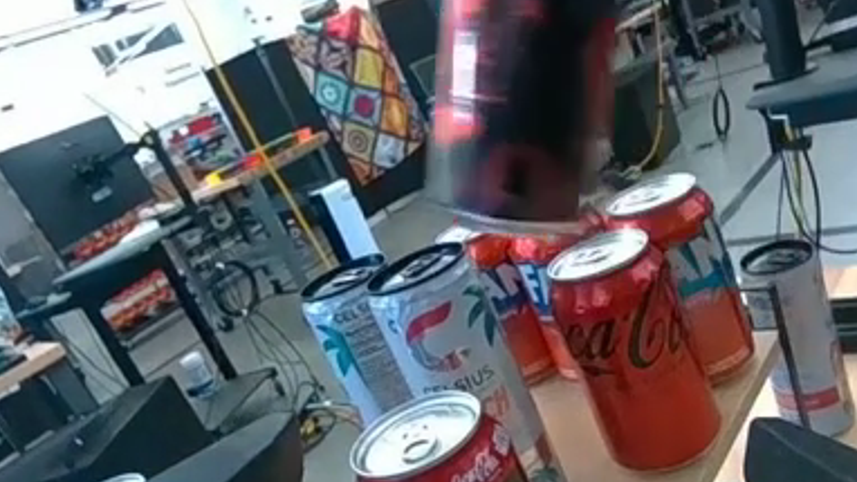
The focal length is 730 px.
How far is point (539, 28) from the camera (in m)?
0.26
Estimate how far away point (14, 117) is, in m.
4.41
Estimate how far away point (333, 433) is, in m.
3.00
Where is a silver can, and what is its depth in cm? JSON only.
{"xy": [779, 265], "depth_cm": 53.8}
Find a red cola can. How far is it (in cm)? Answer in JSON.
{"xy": [665, 205], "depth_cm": 41.5}
